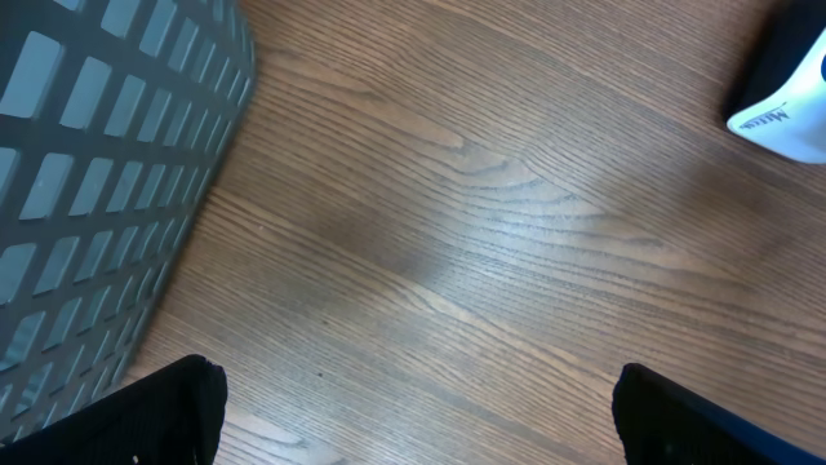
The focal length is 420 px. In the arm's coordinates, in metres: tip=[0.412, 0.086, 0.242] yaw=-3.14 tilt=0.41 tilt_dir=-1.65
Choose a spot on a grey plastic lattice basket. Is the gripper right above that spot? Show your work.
Grey plastic lattice basket: pixel (127, 71)
Where the gripper would land: (402, 259)
Offset right in the picture ≈ -0.113 m
Offset up in the picture ≈ 0.093 m
Picture right, in the arm's axes = (cos(yaw), sin(yaw)) = (cos(-3.14), sin(-3.14)) = (-1.000, -0.002)
Picture up, in the arm's axes = (-sin(yaw), cos(yaw)) = (0.002, -1.000)
Move = offset right · picture right + offset up · picture up = -0.113 · (-1.000, -0.002) + 0.093 · (0.002, -1.000) = (0.113, -0.093) m
Goal = tip + move = (0.412, 0.086) + (0.113, -0.093) = (0.525, -0.007) m
Distance to move = √(0.113² + (-0.093)²) = 0.146 m
Lined up (within 0.02 m)? 0.146 ≥ 0.02, so no
